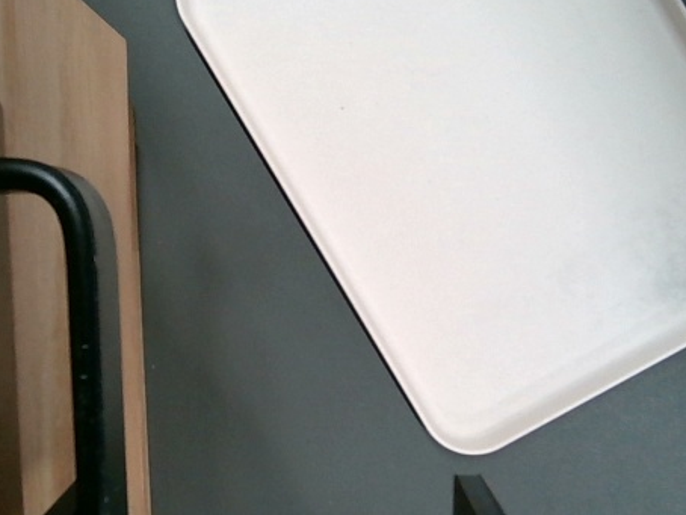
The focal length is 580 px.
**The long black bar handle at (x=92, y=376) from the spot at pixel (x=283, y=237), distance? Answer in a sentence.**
The real-world distance between the long black bar handle at (x=92, y=376) and the spot at pixel (x=283, y=237) is approximately 27.5 cm.

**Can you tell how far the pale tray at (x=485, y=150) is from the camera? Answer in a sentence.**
The scene depth at the pale tray at (x=485, y=150) is 38.6 cm.

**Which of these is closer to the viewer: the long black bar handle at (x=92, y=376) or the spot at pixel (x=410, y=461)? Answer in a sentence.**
Measured from the camera, the closer of the long black bar handle at (x=92, y=376) and the spot at pixel (x=410, y=461) is the long black bar handle at (x=92, y=376).

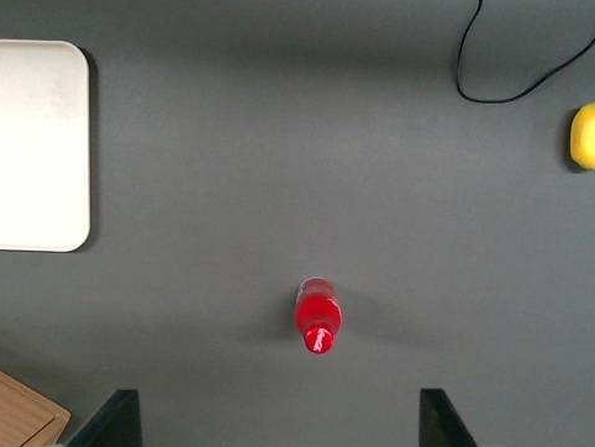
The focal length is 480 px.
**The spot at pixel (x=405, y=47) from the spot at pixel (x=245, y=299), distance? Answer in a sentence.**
The real-world distance between the spot at pixel (x=405, y=47) and the spot at pixel (x=245, y=299) is approximately 38.8 cm.

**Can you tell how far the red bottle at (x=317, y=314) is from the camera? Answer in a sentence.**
The scene depth at the red bottle at (x=317, y=314) is 48.4 cm.

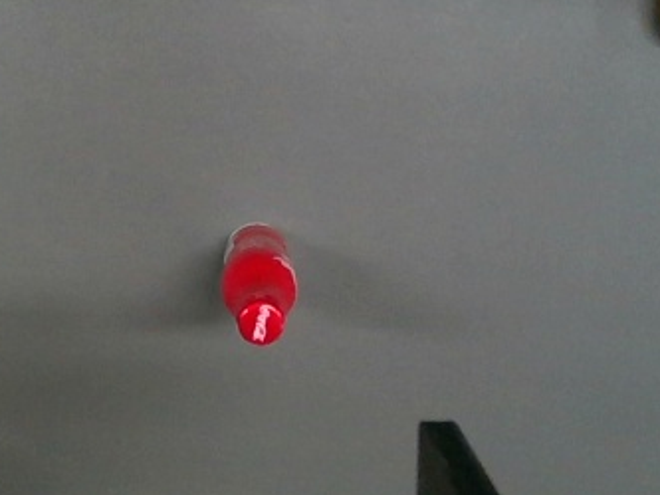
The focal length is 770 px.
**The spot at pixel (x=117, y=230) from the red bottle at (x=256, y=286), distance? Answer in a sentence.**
The real-world distance between the spot at pixel (x=117, y=230) and the red bottle at (x=256, y=286) is approximately 19.3 cm.

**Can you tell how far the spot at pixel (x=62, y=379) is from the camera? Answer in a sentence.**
The scene depth at the spot at pixel (x=62, y=379) is 63.8 cm.

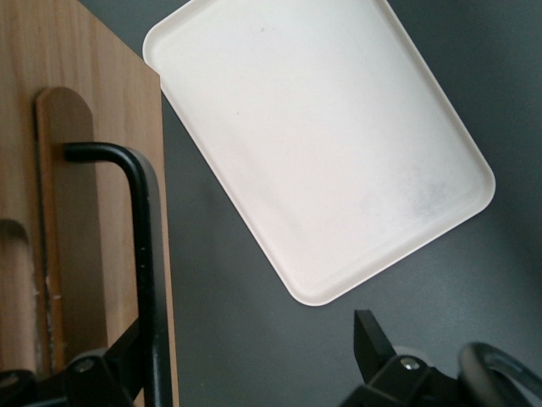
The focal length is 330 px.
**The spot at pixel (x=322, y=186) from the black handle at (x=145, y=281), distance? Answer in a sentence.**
The real-world distance between the spot at pixel (x=322, y=186) and the black handle at (x=145, y=281) is approximately 28.7 cm.

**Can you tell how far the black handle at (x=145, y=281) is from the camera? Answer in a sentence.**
The scene depth at the black handle at (x=145, y=281) is 12.1 cm.

